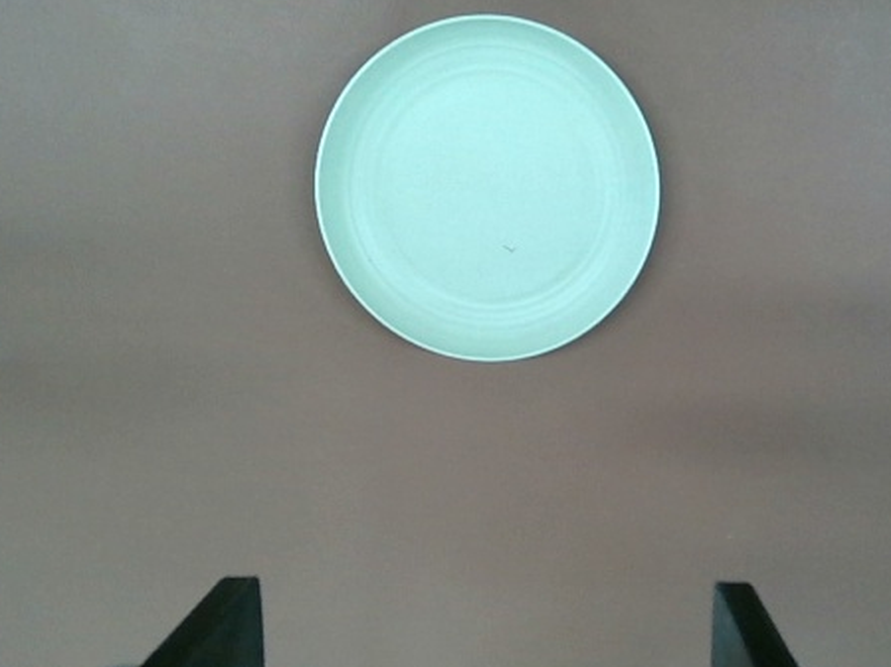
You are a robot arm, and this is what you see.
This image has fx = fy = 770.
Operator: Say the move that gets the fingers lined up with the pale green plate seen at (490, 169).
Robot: Move 23 mm to the left and 119 mm up.
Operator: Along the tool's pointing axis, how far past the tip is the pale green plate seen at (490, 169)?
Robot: Roughly 371 mm ahead of the tips.
